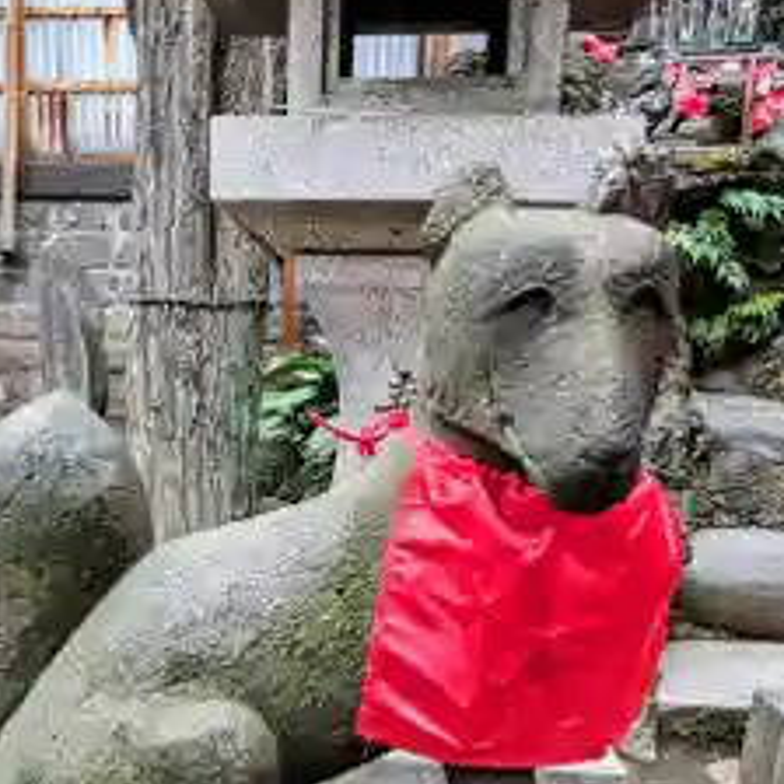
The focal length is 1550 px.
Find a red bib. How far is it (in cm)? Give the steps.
Pixel: (516, 617)
Edges: (358, 726), (673, 509)
Size in the image = sqrt((673 - 358)**2 + (726 - 509)**2) = 383 px
Real size ~ 22.6 cm
Depth = focal length * real size / size in the image = 1550 * 22.6 / 383 = 91.5 cm
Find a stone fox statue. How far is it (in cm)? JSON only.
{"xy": [250, 645], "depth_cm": 97.3}
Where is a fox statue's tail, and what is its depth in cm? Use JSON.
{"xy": [19, 607], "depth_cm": 103.8}
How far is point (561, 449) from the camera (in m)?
0.834
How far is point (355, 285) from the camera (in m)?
1.510
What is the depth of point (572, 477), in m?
0.832
